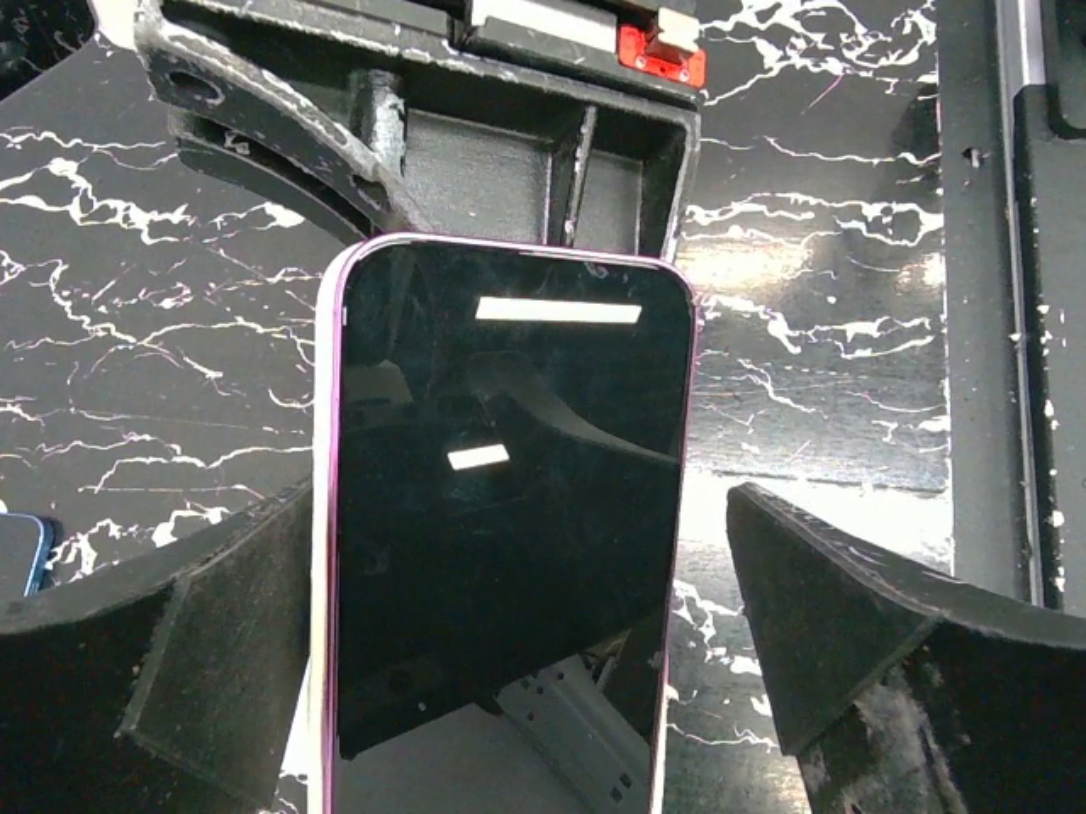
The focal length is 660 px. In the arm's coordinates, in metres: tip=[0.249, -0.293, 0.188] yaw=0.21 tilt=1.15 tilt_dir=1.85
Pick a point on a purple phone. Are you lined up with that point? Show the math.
Purple phone: pixel (511, 543)
Where the gripper would land if lowered straight down: (536, 498)
Offset right in the image: about 0.000 m
Offset up in the image: about -0.011 m
Image right, in the arm's axes = (cos(yaw), sin(yaw)) = (cos(0.21), sin(0.21)) = (0.978, 0.208)
Image up, in the arm's axes = (-sin(yaw), cos(yaw)) = (-0.208, 0.978)
Move = offset right * image right + offset up * image up = 0.000 * (0.978, 0.208) + (-0.011) * (-0.208, 0.978) = (0.002, -0.011) m
Target = tip + move = (0.249, -0.293) + (0.002, -0.011) = (0.251, -0.304) m
Length of the move = sqrt(0.002^2 + (-0.011)^2) = 0.011 m
Lined up (within 0.02 m)? 0.011 < 0.02, so yes
